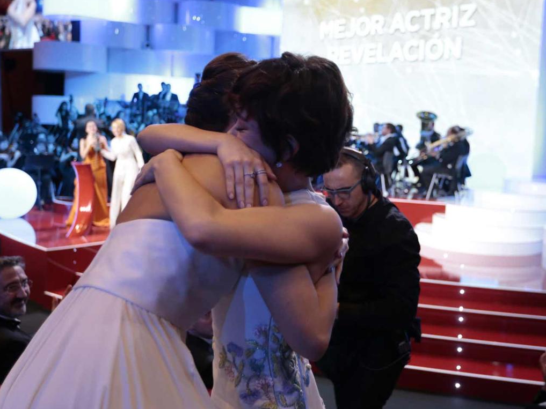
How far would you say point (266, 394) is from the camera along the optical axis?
1147 millimetres

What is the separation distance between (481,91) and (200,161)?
10.3 m

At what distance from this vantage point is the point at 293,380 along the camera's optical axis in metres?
1.18

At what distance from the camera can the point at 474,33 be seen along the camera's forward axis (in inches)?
413

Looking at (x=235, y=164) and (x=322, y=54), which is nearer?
(x=235, y=164)

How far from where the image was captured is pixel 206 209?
3.04 feet

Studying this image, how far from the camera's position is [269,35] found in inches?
615

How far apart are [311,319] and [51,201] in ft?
31.6

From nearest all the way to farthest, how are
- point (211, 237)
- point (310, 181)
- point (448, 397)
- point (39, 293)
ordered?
point (211, 237) → point (310, 181) → point (448, 397) → point (39, 293)

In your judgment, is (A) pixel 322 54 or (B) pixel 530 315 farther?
(A) pixel 322 54

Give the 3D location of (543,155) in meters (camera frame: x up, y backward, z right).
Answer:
(0.84, -10.66, 4.62)

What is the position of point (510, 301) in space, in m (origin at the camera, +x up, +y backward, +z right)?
(-0.74, -4.77, 1.81)

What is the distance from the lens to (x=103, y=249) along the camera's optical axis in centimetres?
104

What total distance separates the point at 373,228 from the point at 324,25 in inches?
435

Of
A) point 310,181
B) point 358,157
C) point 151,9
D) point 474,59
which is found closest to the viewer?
point 310,181

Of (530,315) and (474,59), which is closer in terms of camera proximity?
(530,315)

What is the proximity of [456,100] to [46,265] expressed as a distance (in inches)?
301

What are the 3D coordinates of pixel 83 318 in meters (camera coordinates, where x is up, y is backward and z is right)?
(-0.17, -0.95, -0.29)

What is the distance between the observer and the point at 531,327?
4.43 metres

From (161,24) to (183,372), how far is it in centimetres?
1503

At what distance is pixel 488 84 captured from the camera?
10.5 meters

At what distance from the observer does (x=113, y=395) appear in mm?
892

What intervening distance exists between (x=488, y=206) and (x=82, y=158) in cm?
527
